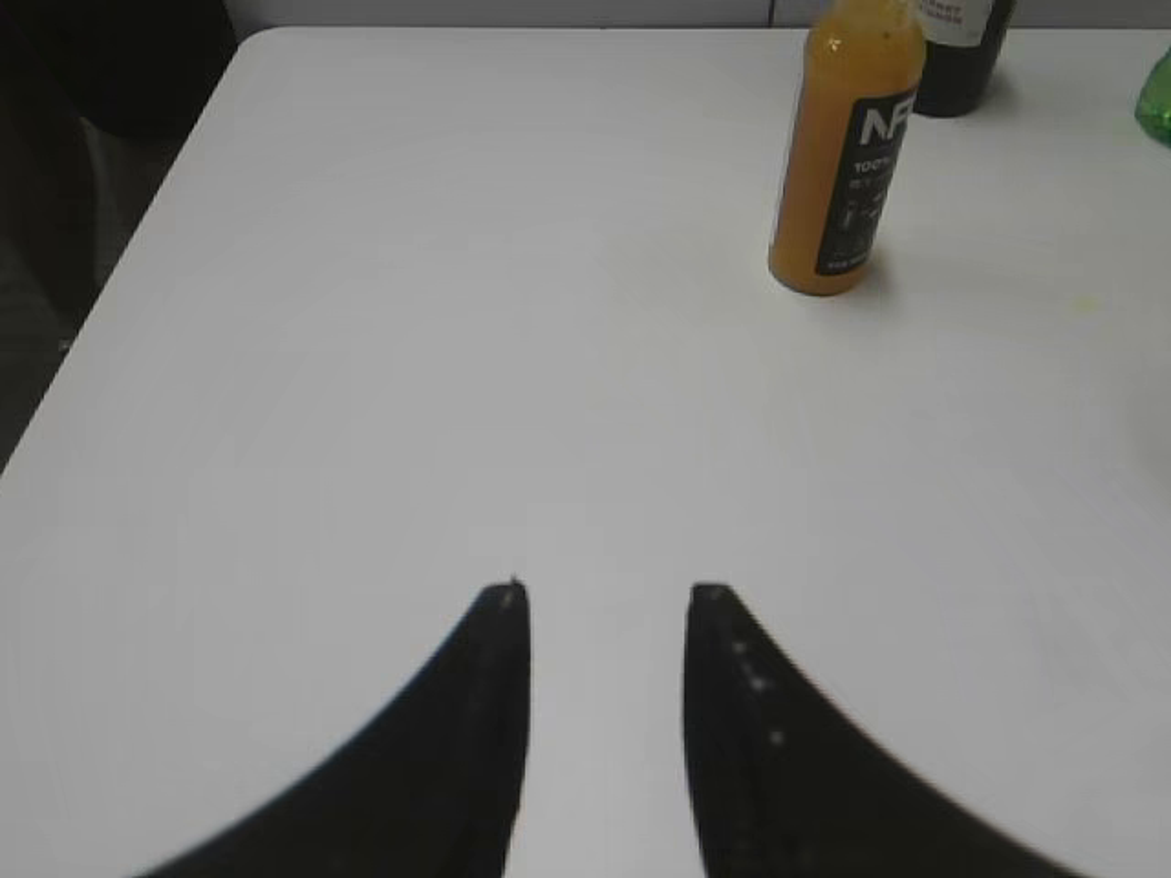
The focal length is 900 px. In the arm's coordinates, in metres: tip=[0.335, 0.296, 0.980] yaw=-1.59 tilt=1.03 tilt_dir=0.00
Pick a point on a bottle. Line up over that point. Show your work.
Bottle: at (846, 154)
Where the gripper would land: below the image
Gap right in the image ≈ 0.096 m
Gap up in the image ≈ 0.261 m
Image right, in the arm's axes = (cos(yaw), sin(yaw)) = (cos(-1.59), sin(-1.59)) = (-0.019, -1.000)
Image up, in the arm's axes = (-sin(yaw), cos(yaw)) = (1.000, -0.019)
Move = gap right × image right + gap up × image up = 0.096 × (-0.019, -1.000) + 0.261 × (1.000, -0.019) = (0.259, -0.101) m
Target = tip + move = (0.335, 0.296) + (0.259, -0.101) = (0.594, 0.195) m
Distance to move = √(0.259² + (-0.101)²) = 0.278 m
Lined up already (within 0.02 m)? 0.278 ≥ 0.02, so no
